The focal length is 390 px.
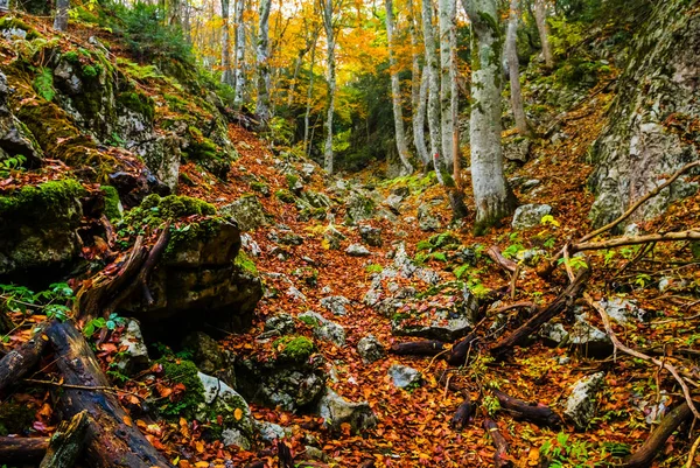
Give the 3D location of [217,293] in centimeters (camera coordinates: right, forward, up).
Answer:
(-143, 421, -64)

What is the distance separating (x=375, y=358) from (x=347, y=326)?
89 cm

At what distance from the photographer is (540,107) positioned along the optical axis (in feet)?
49.2

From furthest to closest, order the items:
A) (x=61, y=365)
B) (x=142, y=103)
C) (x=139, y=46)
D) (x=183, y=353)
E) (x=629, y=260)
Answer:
(x=139, y=46) → (x=142, y=103) → (x=629, y=260) → (x=183, y=353) → (x=61, y=365)

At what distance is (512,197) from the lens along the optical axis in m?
9.15

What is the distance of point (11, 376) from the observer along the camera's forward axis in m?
2.28

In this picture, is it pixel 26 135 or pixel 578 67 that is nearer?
pixel 26 135

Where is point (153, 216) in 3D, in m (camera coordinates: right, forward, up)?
(-2.05, 4.06, 0.18)

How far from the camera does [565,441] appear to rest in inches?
143

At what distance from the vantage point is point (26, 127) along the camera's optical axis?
170 inches

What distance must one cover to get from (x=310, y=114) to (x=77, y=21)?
52.8 ft

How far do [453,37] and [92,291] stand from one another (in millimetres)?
11013

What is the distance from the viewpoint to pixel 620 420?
3.88 metres

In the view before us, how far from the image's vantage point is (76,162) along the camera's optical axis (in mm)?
4816

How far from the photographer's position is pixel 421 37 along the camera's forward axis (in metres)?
18.3

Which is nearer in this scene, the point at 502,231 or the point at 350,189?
the point at 502,231

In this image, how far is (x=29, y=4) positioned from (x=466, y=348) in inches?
569

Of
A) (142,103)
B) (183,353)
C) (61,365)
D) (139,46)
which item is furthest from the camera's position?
(139,46)

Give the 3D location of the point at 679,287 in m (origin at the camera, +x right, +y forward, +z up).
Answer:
(4.09, 4.82, -0.67)

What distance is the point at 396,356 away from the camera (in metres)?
5.62

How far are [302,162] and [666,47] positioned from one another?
11.9m

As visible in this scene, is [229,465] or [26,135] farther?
[26,135]

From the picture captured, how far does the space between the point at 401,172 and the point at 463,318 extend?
18.0 metres
